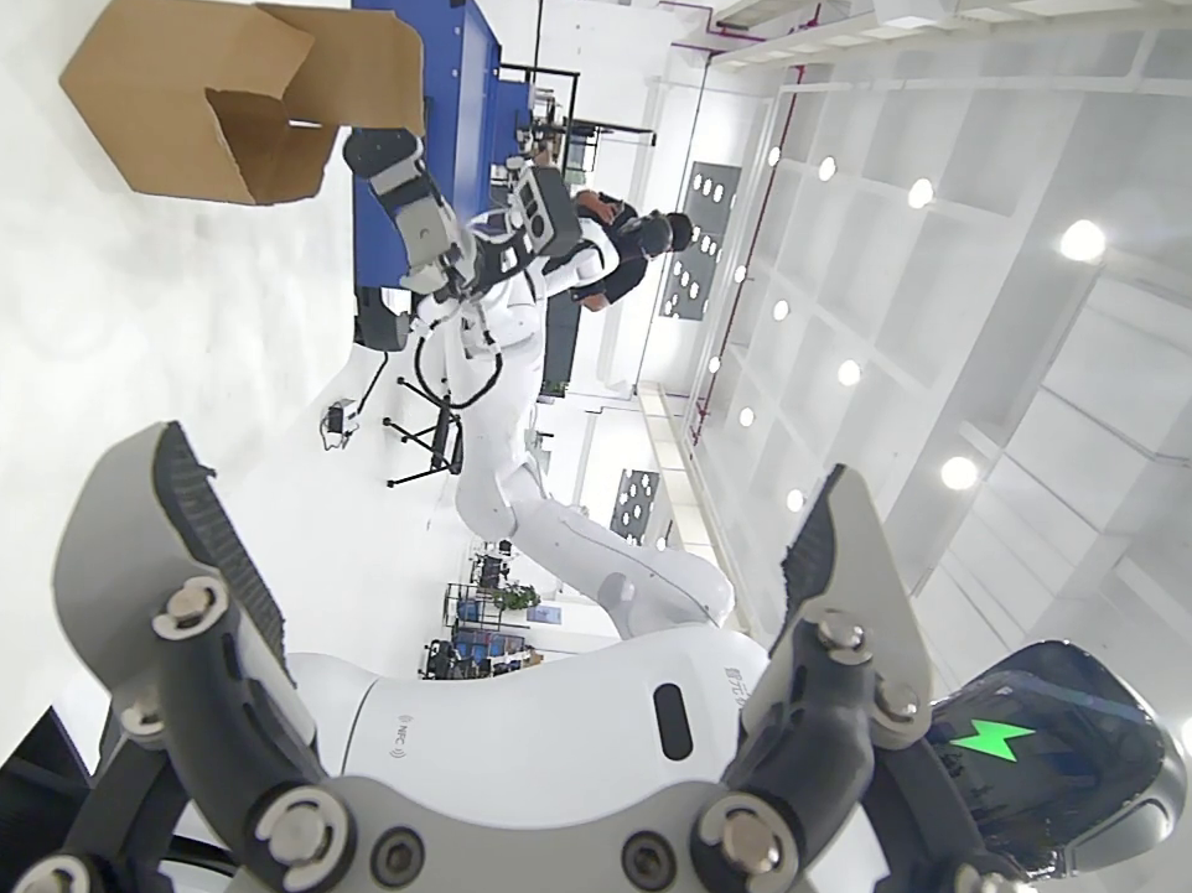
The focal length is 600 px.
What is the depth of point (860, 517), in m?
0.10
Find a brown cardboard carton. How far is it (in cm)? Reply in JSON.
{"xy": [201, 98], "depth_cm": 30.2}
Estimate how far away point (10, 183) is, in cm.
27.5
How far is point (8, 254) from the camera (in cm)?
28.1
